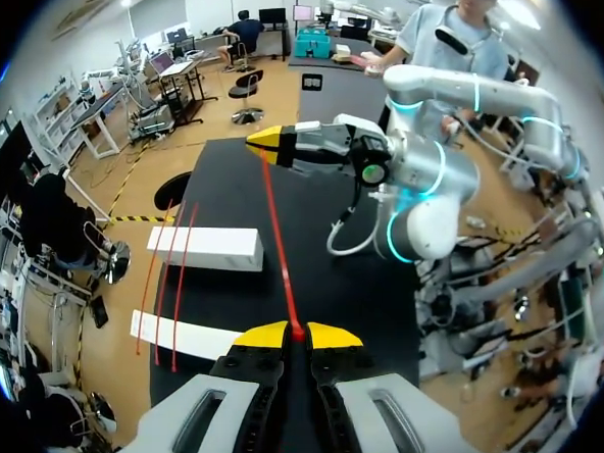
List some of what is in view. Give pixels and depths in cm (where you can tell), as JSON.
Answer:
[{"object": "blocks", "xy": [206, 248], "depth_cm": 43.0}, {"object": "tape", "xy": [279, 235]}]

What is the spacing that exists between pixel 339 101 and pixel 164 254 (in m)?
1.655

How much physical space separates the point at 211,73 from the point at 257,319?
4.333 meters

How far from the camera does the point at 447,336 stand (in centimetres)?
88.0

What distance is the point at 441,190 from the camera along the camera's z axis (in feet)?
0.991

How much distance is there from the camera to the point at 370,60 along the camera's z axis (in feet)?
4.429

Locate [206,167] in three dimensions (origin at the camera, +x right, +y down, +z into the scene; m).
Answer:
(-0.340, -0.211, 0.700)

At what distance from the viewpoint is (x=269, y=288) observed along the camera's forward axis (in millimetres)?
501

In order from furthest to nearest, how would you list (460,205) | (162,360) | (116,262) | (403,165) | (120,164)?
(120,164)
(116,262)
(162,360)
(460,205)
(403,165)

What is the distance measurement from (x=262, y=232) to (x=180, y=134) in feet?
7.438

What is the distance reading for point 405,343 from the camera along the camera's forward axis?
432mm

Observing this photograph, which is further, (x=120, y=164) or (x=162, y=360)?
(x=120, y=164)

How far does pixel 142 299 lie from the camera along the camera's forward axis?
1.170m

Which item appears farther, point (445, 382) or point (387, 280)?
point (445, 382)

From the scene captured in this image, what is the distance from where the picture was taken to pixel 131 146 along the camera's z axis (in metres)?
2.040

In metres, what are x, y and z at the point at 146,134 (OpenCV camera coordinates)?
(-1.923, -1.158, 1.987)

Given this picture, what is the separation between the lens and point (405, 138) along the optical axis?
27.9cm

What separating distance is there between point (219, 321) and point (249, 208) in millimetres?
325
